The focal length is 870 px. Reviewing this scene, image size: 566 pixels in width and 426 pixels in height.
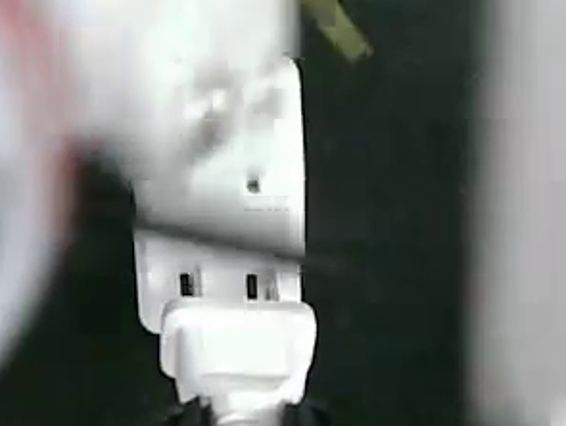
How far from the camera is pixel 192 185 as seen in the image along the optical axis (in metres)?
0.142

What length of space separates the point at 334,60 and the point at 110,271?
0.061 m

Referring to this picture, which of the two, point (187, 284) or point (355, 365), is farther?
point (355, 365)

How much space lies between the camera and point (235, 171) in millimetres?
141

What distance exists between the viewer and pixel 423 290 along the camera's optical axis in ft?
0.576

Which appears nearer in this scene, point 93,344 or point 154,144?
point 154,144

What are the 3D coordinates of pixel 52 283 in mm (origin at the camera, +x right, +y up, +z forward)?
(-46, -14, 175)

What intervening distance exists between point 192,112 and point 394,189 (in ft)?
0.153

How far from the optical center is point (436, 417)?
0.618 ft

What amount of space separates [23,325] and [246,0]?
85mm

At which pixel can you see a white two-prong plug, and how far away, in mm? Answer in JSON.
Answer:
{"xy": [236, 346], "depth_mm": 126}

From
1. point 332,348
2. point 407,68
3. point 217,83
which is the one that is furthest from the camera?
point 332,348

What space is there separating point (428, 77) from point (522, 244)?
0.124ft

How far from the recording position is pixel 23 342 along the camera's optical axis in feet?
0.595

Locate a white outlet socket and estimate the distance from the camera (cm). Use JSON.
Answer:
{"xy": [225, 185], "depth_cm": 14.2}

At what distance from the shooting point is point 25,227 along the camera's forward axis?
169mm

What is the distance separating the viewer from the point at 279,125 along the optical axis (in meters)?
0.139

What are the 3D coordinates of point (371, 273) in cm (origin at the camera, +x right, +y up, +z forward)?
(1.8, -1.2, 17.4)

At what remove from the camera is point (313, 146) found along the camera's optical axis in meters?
0.164
